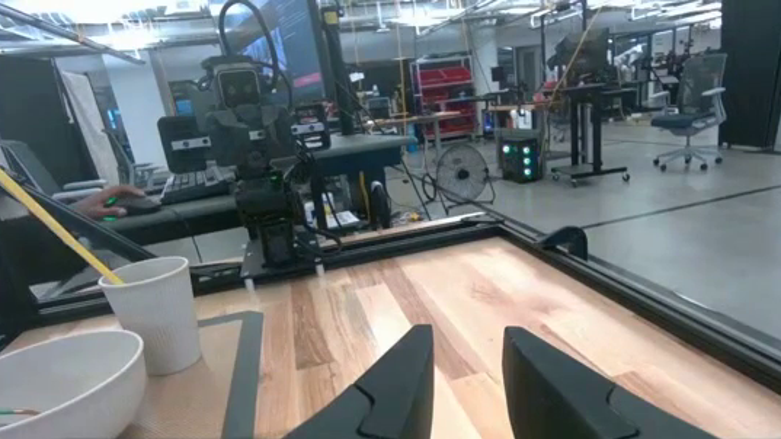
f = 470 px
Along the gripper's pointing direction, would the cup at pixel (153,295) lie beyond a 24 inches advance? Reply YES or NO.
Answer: NO.
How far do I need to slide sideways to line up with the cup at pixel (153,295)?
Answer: 278 millimetres left.
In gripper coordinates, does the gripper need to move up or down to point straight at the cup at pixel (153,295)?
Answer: Down.
